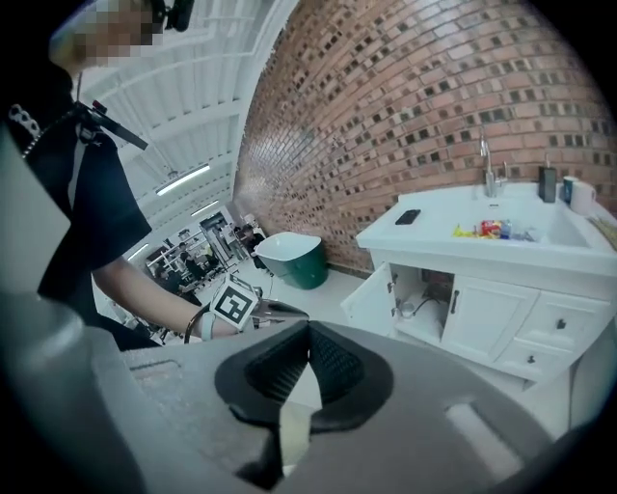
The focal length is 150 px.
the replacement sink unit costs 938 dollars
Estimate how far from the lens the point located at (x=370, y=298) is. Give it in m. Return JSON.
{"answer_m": 0.55}
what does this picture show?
it's a wide fisheye view past a gripper of a person near a white sink cabinet, with a brick wall and a green tub behind.
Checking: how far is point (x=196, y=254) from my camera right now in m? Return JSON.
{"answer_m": 4.82}
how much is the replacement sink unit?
938 dollars
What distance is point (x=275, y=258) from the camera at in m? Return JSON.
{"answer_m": 1.76}
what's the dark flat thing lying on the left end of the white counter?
it looks like a black phone.
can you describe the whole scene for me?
a person in a dark short-sleeved top stands on the left in a room with a patterned brick wall and a white ceiling. on the right there's a white sink unit with a tap, some colorful items in the basin and an open door below, and a green and white tub sits further back. a gripper's dark jaws are in the foreground.
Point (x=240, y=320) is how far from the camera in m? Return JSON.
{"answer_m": 0.23}
